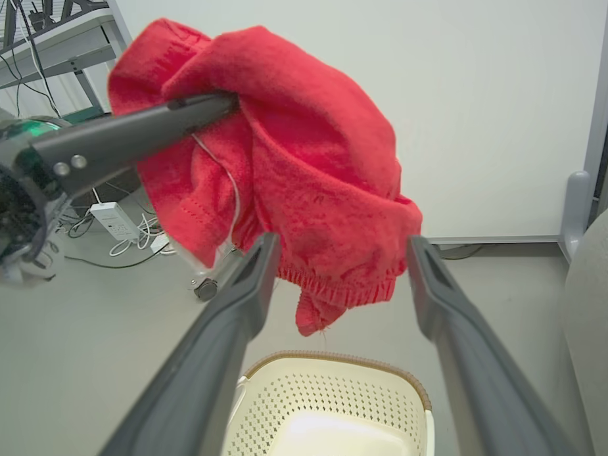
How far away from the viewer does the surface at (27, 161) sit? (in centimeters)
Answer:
~11.7 cm.
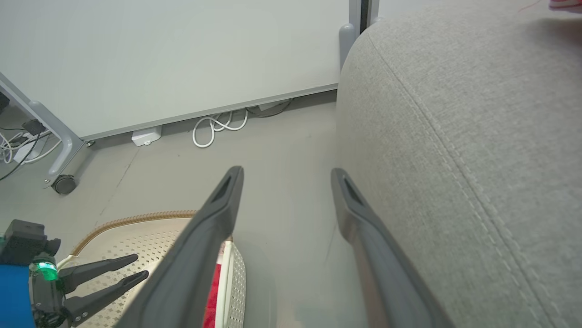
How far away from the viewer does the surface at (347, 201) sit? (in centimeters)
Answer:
~8.2 cm.
